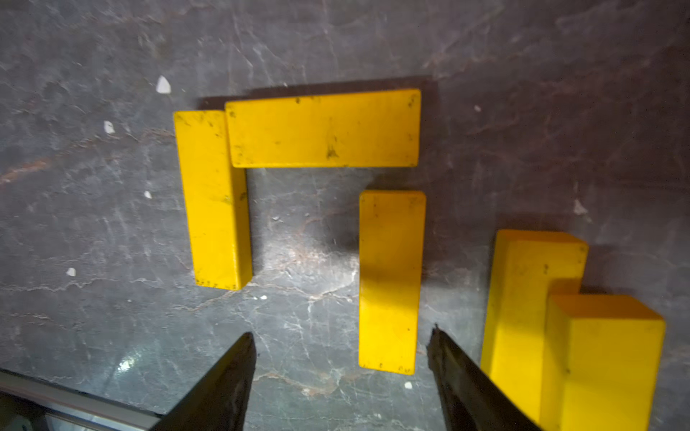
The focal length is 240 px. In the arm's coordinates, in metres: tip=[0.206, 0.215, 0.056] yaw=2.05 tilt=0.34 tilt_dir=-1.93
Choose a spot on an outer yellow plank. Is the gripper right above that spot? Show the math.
Outer yellow plank: at (358, 129)
Going straight down, the gripper lands at: (355, 305)
Error right in the picture ≈ -0.001 m
Error up in the picture ≈ 0.080 m
Picture right, in the arm's axes = (cos(yaw), sin(yaw)) = (cos(2.05), sin(2.05)) = (-0.461, 0.887)
Picture up, in the arm's axes = (-sin(yaw), cos(yaw)) = (-0.887, -0.461)
Move = error right · picture right + error up · picture up = -0.001 · (-0.461, 0.887) + 0.080 · (-0.887, -0.461) = (-0.070, -0.038) m
Goal = tip + move = (0.206, 0.215) + (-0.070, -0.038) = (0.136, 0.177) m
Length of the move = √((-0.070)² + (-0.038)²) = 0.080 m
Lined up (within 0.02 m)? 0.080 ≥ 0.02, so no
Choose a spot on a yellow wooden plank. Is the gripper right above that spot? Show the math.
Yellow wooden plank: at (605, 333)
Going straight down, the gripper lands at: (355, 305)
Error right in the picture ≈ 0.096 m
Error up in the picture ≈ 0.010 m (measured in the arm's xy plane; from this camera angle, the point appears below the landing spot)
Picture right, in the arm's axes = (cos(yaw), sin(yaw)) = (cos(2.05), sin(2.05)) = (-0.461, 0.887)
Picture up, in the arm's axes = (-sin(yaw), cos(yaw)) = (-0.887, -0.461)
Move = error right · picture right + error up · picture up = 0.096 · (-0.461, 0.887) + 0.010 · (-0.887, -0.461) = (-0.053, 0.081) m
Goal = tip + move = (0.206, 0.215) + (-0.053, 0.081) = (0.153, 0.296) m
Length of the move = √((-0.053)² + 0.081²) = 0.097 m
Lined up (within 0.02 m)? 0.097 ≥ 0.02, so no
